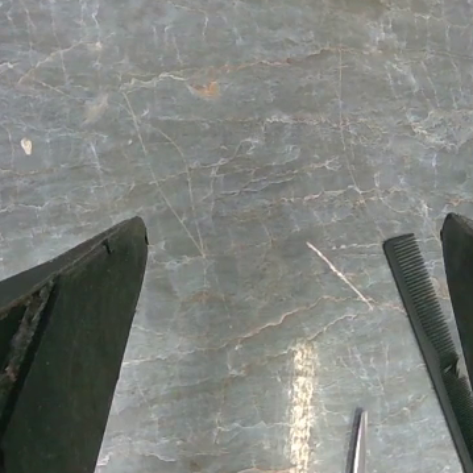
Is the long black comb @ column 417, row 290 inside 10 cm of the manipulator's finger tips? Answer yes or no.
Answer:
no
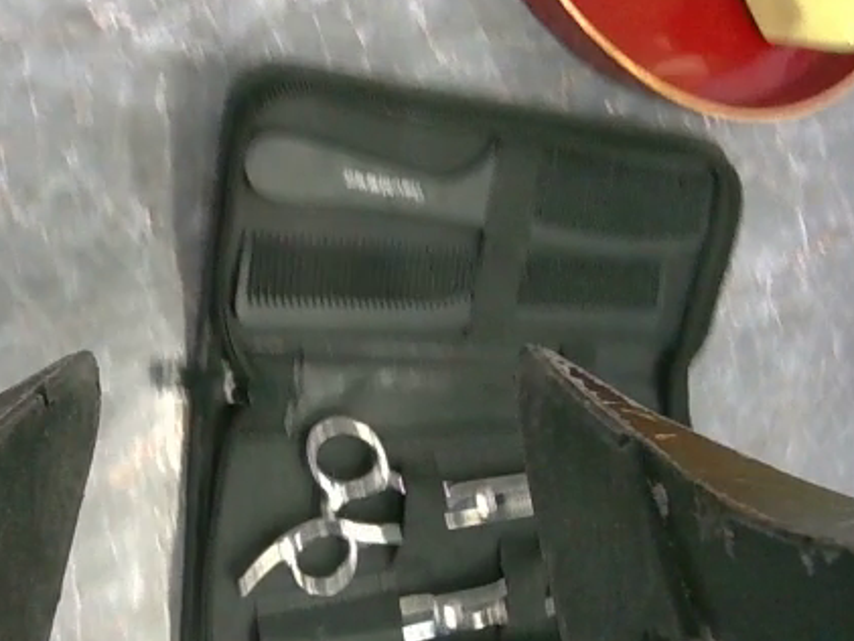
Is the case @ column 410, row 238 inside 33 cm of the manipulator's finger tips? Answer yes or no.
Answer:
yes
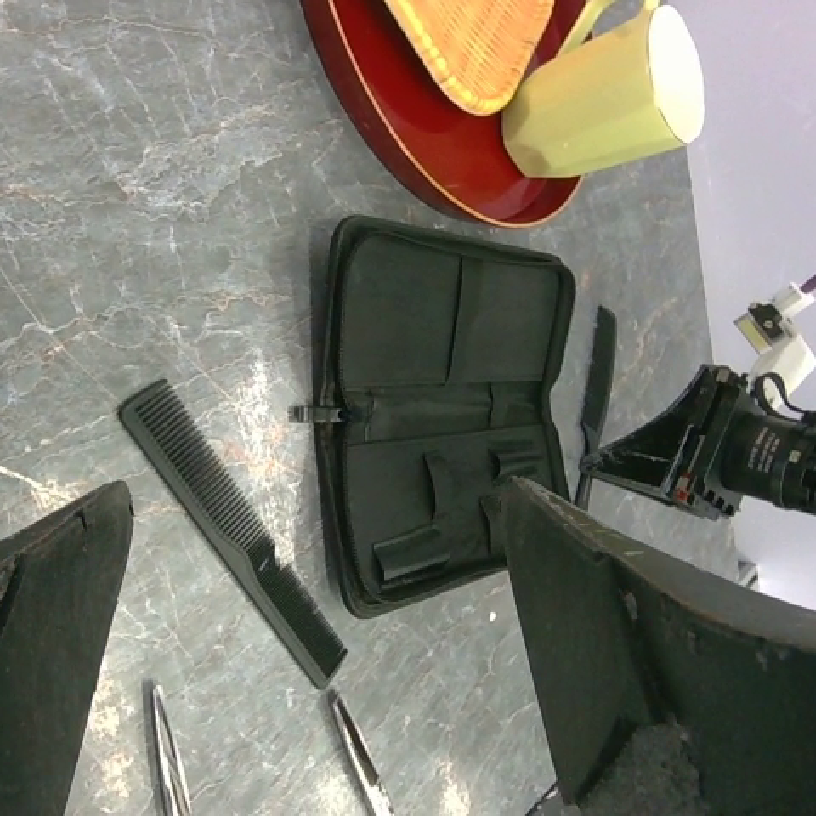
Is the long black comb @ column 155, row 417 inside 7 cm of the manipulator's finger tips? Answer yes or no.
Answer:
no
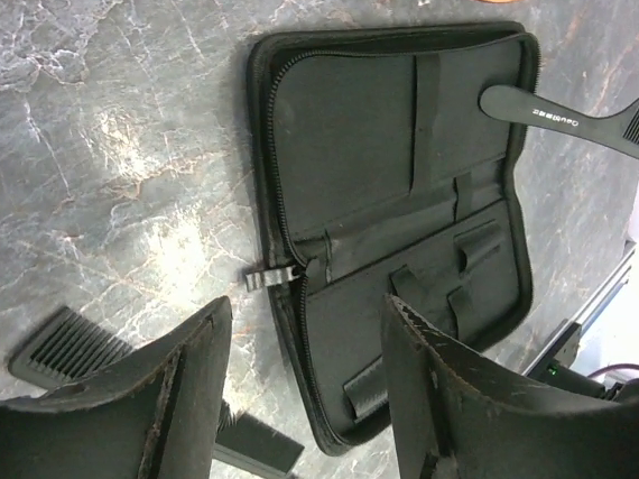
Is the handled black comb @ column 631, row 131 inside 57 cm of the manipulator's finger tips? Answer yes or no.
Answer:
yes
